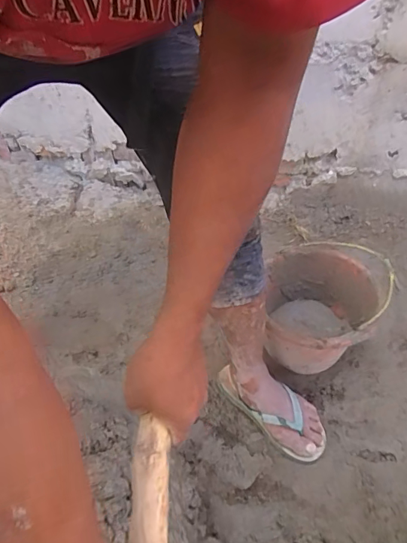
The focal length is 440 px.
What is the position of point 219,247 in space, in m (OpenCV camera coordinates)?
(0.014, -0.020, 0.376)

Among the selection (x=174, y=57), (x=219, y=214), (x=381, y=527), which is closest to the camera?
(x=219, y=214)

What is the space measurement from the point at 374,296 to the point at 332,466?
35.5cm

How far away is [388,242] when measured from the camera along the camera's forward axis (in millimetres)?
1340

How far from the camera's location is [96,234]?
1305 mm

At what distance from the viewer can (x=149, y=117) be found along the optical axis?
0.558m

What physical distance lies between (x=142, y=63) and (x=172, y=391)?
38.4 cm

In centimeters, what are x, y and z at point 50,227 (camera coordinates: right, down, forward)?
(-46.2, -13.3, 131.5)

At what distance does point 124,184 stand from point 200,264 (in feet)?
3.683

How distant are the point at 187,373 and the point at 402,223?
1194 mm

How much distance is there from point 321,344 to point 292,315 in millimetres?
210

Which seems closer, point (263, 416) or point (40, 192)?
point (263, 416)

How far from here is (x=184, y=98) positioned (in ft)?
1.835

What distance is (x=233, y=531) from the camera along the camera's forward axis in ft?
2.481

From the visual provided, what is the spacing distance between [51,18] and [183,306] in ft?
0.765

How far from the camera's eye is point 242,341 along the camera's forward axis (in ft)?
2.746

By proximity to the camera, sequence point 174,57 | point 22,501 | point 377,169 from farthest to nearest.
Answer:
point 377,169, point 174,57, point 22,501

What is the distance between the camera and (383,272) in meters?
0.958

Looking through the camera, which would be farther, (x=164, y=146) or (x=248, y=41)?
(x=164, y=146)

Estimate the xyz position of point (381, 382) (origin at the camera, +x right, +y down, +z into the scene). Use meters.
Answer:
(0.405, 0.252, 0.991)

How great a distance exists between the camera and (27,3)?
0.845 feet

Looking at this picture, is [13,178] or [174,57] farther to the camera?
[13,178]

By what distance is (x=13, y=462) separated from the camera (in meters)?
0.290
